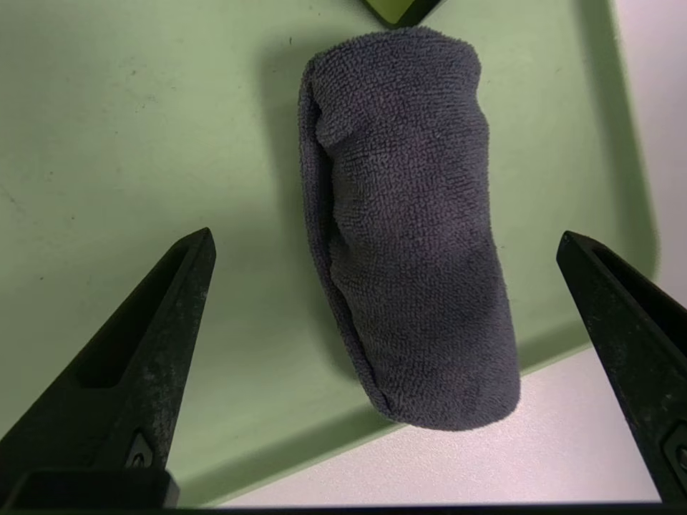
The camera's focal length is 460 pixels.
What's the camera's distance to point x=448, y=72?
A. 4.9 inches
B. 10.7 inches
A. 4.9 inches
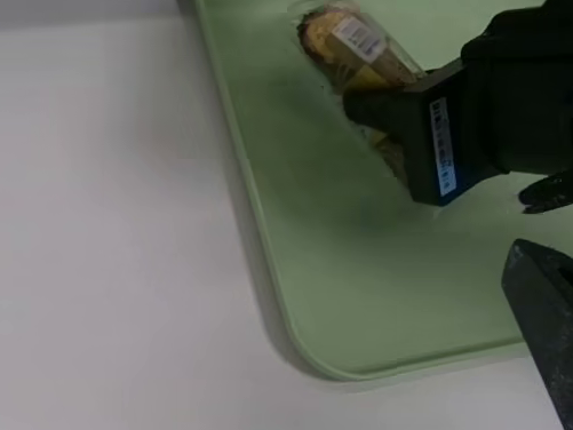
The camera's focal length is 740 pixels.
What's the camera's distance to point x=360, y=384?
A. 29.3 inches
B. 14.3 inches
B. 14.3 inches
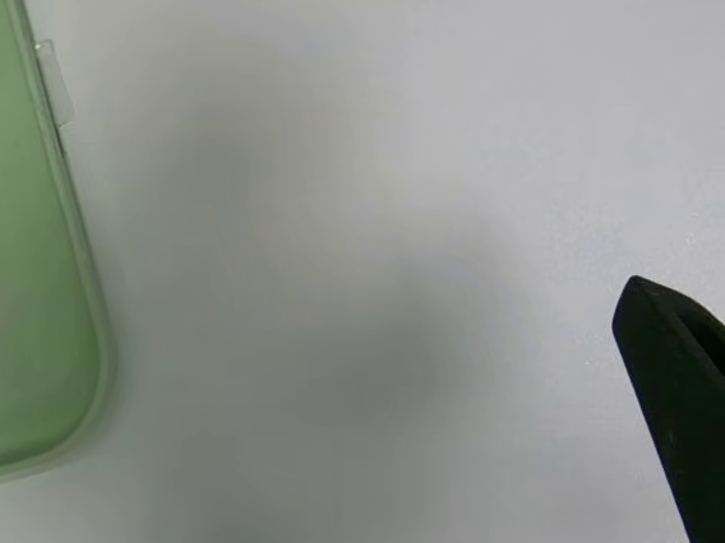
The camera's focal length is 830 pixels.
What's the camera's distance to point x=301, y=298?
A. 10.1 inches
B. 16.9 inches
A. 10.1 inches
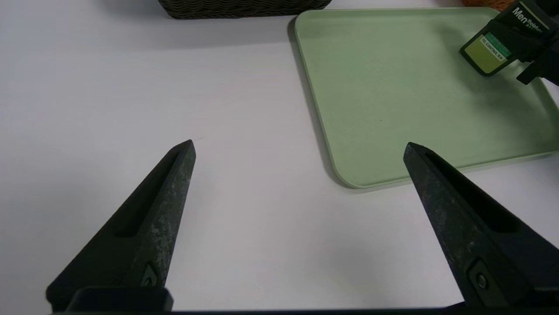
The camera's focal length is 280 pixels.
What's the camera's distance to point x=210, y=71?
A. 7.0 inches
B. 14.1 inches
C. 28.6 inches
B. 14.1 inches
